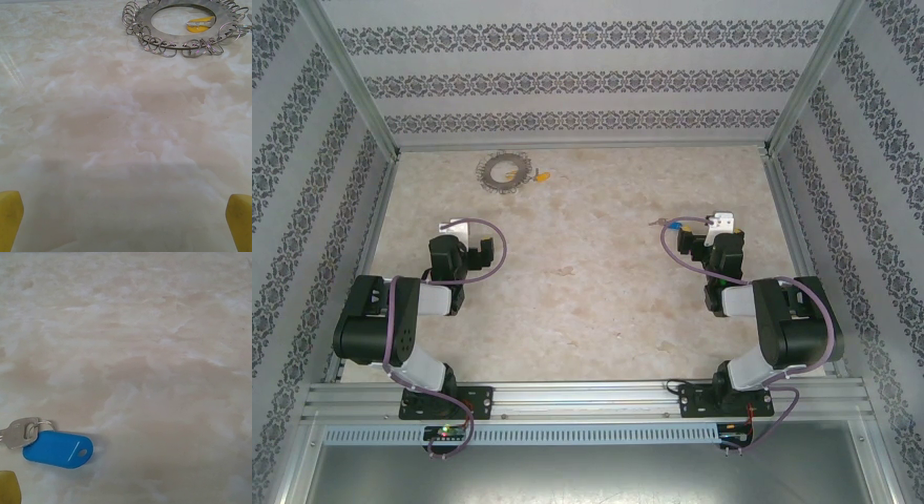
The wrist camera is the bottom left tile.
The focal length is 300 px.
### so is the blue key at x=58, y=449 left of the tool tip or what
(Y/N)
Y

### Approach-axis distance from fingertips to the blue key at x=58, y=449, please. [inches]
2.9 in

